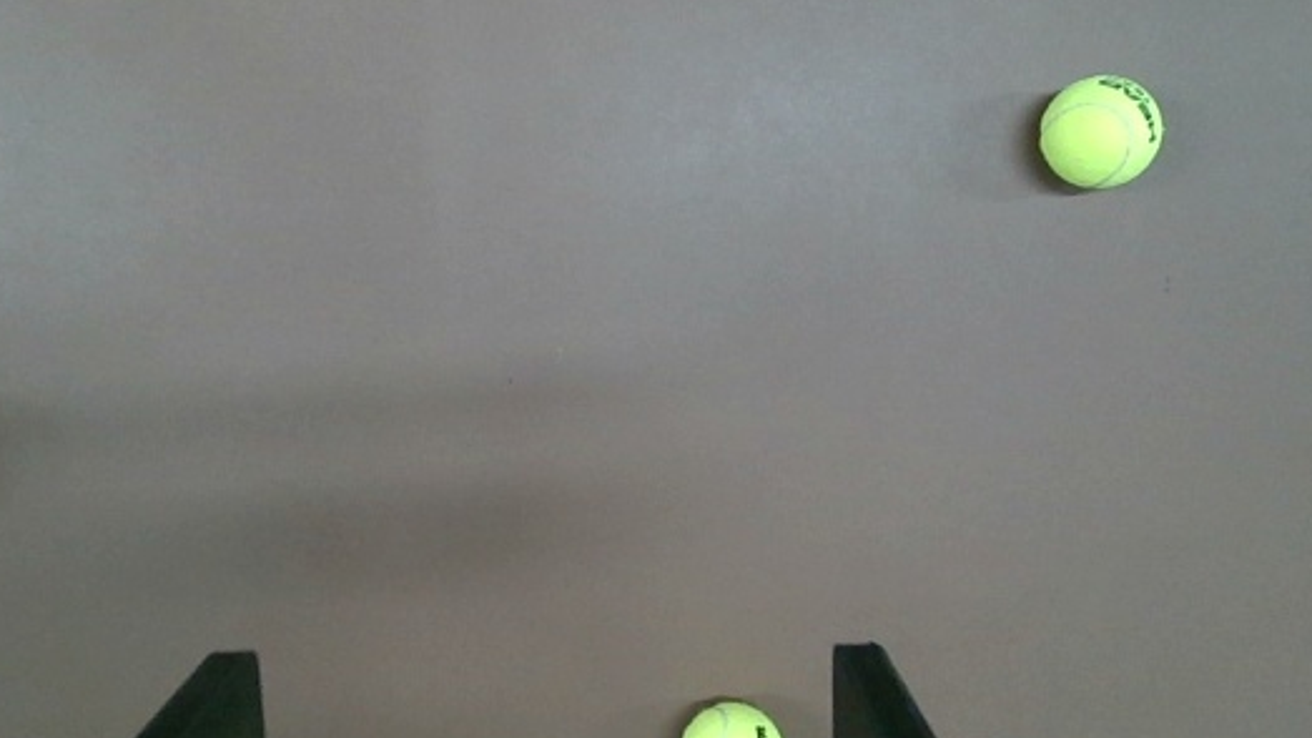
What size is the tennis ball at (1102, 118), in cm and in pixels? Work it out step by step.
Physical size ≈ 6.5 cm
Opposite edges: (1102, 76), (1102, 187)
Apparent size = 187 - 76 = 111 px
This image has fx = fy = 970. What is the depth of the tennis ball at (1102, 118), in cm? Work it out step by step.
Distance = focal length × physical size / apparent size = 970 × 6.5 / 111 = 56.8 cm
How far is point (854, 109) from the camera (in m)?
0.620
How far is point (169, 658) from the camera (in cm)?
65.9
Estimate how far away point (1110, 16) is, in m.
0.611
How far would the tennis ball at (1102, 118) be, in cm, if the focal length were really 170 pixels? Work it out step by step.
Distance = focal length × physical size / apparent size = 170 × 6.5 / 111 = 10.0 cm
